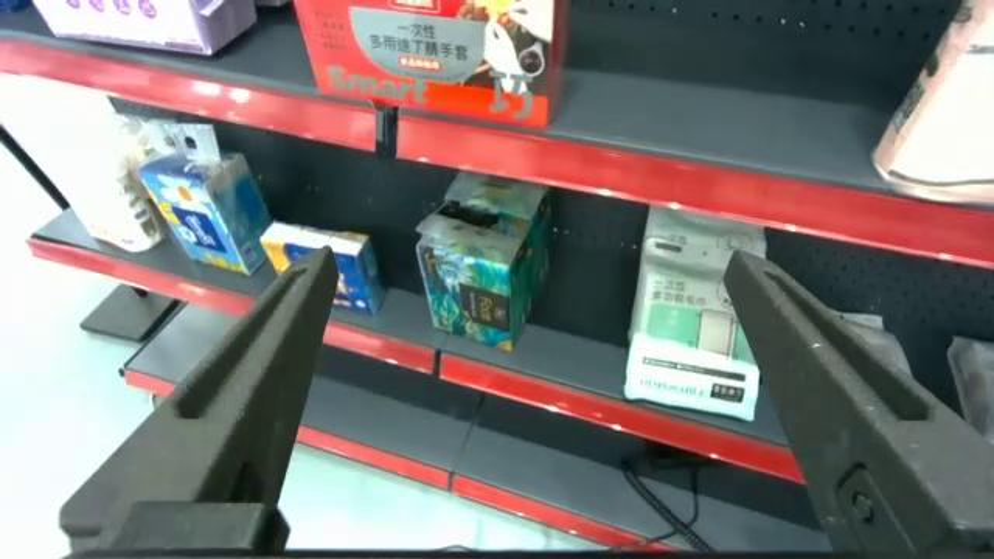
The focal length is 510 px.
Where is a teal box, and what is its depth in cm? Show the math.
Pixel: (205, 194)
Endpoints: (186, 157), (254, 271)
Apparent span = sqrt((254 - 186)**2 + (271 - 157)**2) = 133 px
Real span ~ 19.3 cm
Distance = focal length * real span / apparent span = 510 * 19.3 / 133 = 74.0 cm
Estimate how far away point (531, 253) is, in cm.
70.0
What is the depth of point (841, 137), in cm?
44.2
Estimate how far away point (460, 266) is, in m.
0.643
